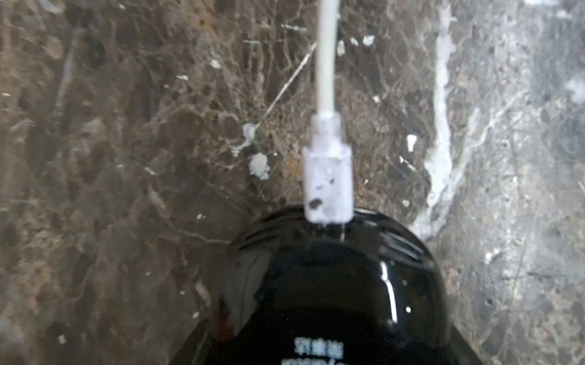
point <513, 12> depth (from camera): 10.6 cm
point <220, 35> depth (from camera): 12.7 cm
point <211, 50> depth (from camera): 12.8 cm
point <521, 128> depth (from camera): 10.9 cm
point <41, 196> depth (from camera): 14.7 cm
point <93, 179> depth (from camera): 14.2 cm
